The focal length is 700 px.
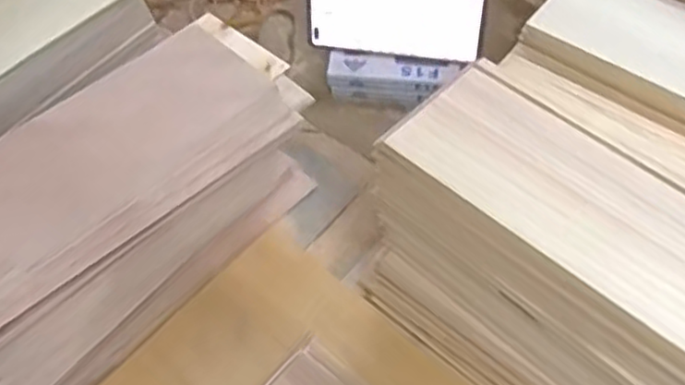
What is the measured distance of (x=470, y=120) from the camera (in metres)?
0.398

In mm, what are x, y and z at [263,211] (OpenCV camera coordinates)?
(-65, 16, 600)

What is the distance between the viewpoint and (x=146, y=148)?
470mm

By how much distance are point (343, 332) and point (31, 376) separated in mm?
214

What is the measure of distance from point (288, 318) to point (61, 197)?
18.2 cm

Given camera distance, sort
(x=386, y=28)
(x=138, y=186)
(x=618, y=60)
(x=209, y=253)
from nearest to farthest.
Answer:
1. (x=138, y=186)
2. (x=618, y=60)
3. (x=209, y=253)
4. (x=386, y=28)

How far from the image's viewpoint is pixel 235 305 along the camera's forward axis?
53.3 cm

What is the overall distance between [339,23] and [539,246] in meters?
0.360

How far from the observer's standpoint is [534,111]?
0.408 meters

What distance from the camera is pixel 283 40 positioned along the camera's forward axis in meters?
0.729

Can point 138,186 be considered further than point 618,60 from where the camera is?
No

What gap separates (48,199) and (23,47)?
125mm

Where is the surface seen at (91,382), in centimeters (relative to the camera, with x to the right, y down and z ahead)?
(-18.0, 13.8, 52.8)

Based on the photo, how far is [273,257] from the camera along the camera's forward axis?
1.873 feet

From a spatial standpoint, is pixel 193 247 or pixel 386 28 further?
pixel 386 28

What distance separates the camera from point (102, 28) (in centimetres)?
55.0

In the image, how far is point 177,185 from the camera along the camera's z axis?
46.8 cm

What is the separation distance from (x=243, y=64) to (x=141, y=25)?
0.125m

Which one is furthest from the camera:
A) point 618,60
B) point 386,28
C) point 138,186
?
point 386,28

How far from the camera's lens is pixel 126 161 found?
46.5 cm

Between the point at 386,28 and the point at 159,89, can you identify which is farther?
the point at 386,28

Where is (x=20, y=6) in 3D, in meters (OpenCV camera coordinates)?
(-0.233, -0.136, 0.533)

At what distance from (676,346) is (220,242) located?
357 millimetres
